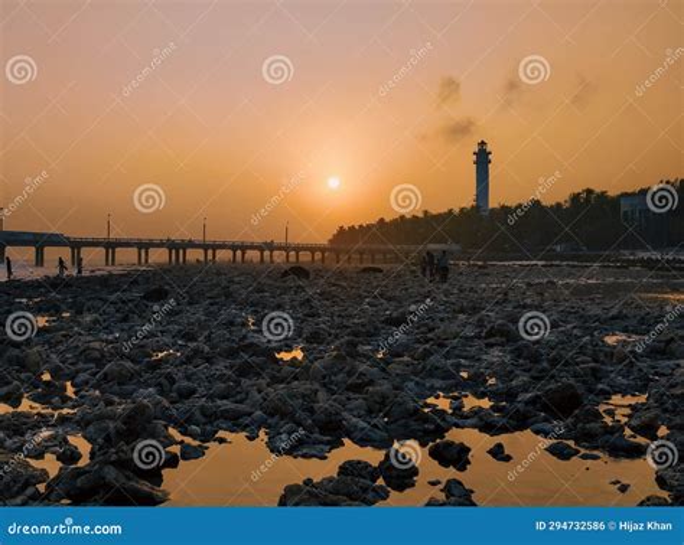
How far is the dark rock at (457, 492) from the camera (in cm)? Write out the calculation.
Endpoints: (441, 490), (472, 490)
Physical size ≈ 29.0 cm
Apparent size = 472 - 441 = 31 px
Focal length ≈ 680 px
Distance from the camera = focal length * physical size / apparent size = 680 * 29.0 / 31 = 636.1 cm
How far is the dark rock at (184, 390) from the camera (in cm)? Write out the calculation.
Endpoints: (173, 390), (196, 390)
Physical size ≈ 34.1 cm
Apparent size = 196 - 173 = 23 px
Distance from the camera = focal length * physical size / apparent size = 680 * 34.1 / 23 = 1008.2 cm
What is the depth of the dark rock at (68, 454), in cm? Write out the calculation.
Endpoints: (59, 447), (79, 461)
Physical size ≈ 26.5 cm
Apparent size = sqrt((79 - 59)^2 + (461 - 447)^2) = 24 px
Distance from the camera = focal length * physical size / apparent size = 680 * 26.5 / 24 = 750.8 cm
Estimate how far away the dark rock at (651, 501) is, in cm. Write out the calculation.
Endpoints: (638, 503), (670, 503)
Physical size ≈ 28.3 cm
Apparent size = 670 - 638 = 32 px
Distance from the camera = focal length * physical size / apparent size = 680 * 28.3 / 32 = 601.4 cm
